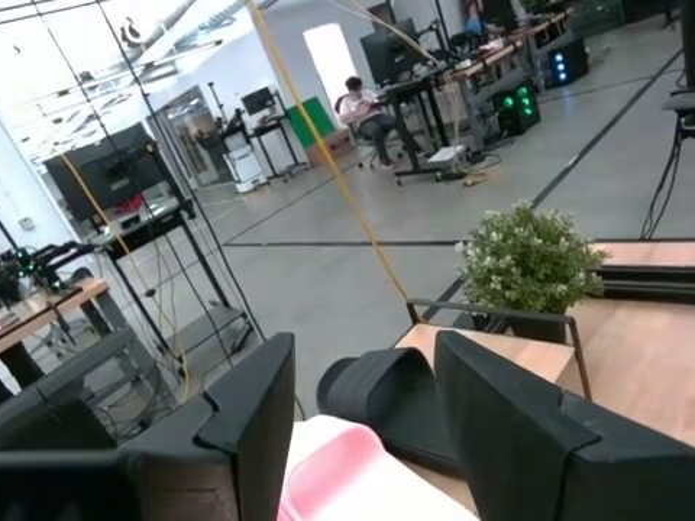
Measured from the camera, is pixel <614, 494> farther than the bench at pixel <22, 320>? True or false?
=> False
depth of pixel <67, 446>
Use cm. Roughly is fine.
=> 205 centimeters
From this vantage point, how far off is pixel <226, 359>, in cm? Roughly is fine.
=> 284 centimeters
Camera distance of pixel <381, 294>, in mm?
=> 2880 millimeters
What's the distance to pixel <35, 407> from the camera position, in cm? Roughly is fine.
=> 202 centimeters
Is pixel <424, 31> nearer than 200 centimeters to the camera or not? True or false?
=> False
